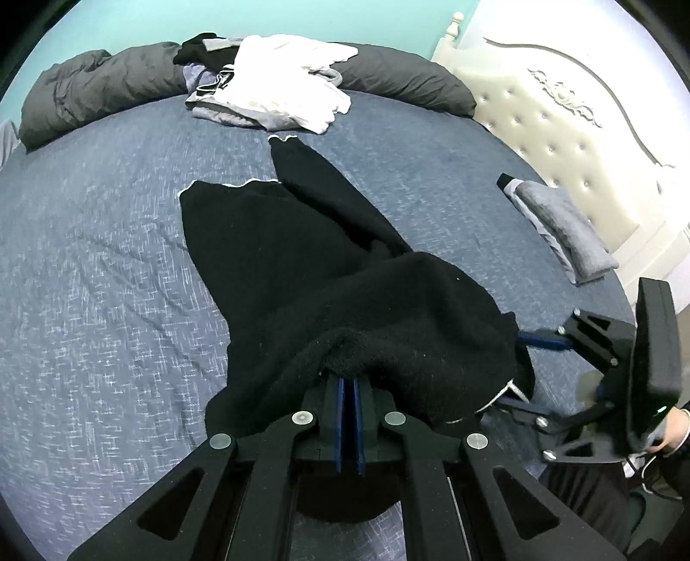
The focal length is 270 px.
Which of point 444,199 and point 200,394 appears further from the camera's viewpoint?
point 444,199

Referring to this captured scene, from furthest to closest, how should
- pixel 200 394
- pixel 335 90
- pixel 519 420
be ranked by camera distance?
pixel 335 90
pixel 200 394
pixel 519 420

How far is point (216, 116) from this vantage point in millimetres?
453

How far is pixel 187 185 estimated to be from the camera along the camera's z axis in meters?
0.325

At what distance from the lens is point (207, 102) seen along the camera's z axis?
0.445 meters

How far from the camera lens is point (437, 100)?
2.817 ft

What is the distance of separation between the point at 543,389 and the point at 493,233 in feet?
1.057

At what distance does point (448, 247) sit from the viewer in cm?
40.6

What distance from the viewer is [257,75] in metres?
0.488

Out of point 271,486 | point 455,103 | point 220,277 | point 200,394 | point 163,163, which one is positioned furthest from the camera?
point 455,103

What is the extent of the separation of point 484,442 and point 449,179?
0.600 m

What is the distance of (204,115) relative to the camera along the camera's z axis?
45.0 centimetres

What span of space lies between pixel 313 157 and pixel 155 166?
0.920ft

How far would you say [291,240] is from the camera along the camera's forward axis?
0.268m

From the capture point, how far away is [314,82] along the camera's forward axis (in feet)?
1.896

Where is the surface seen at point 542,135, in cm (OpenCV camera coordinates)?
(76.9, -58.3, 71.5)

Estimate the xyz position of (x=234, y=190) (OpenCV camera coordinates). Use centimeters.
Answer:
(-14.1, -11.7, 30.9)

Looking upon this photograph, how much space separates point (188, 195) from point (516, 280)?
0.537 meters

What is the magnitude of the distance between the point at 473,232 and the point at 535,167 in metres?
0.727

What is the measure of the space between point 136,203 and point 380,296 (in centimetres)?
35.6

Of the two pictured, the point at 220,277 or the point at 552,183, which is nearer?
the point at 220,277

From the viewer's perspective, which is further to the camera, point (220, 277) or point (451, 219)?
point (451, 219)

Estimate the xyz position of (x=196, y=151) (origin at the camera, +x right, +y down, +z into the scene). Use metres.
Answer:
(-0.261, -0.232, 0.379)
